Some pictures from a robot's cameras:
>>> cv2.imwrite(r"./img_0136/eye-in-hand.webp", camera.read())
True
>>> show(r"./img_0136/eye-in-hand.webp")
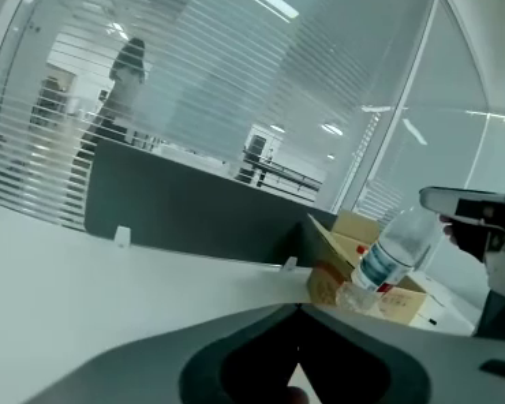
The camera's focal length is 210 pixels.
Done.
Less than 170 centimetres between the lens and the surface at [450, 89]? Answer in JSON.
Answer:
{"value": true}
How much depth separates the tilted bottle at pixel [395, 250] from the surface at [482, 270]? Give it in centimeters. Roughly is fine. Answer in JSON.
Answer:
{"value_cm": 70}
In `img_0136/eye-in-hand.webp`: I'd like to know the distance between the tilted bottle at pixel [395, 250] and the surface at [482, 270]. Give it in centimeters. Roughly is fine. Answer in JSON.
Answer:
{"value_cm": 173}
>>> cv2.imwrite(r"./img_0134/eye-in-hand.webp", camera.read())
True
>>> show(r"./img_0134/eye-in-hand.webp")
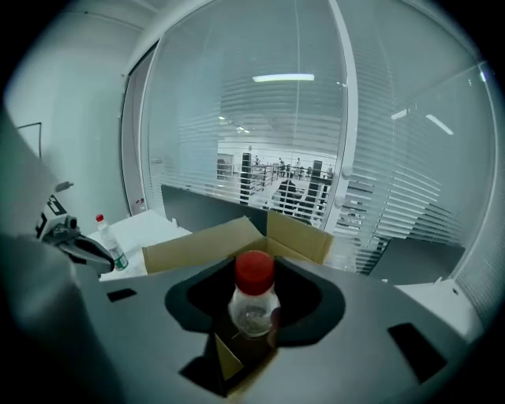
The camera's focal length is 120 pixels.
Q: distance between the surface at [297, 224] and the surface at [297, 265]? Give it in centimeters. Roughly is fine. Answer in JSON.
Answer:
{"value_cm": 19}
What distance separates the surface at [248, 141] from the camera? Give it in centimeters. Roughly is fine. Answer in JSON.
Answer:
{"value_cm": 43}
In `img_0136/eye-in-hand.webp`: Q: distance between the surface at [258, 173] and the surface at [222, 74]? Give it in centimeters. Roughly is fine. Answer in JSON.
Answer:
{"value_cm": 31}
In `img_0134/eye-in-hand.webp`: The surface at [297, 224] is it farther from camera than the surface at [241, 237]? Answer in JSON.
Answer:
{"value": false}
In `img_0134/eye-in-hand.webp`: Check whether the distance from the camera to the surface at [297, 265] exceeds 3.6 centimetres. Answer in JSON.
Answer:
{"value": true}
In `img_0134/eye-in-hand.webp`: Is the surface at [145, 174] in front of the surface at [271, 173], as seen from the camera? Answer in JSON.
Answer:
{"value": false}
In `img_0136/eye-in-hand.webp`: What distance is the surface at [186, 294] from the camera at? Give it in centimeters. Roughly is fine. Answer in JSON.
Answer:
{"value_cm": 45}
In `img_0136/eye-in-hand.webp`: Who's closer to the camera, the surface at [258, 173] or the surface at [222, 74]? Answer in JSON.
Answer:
{"value": "surface at [222, 74]"}
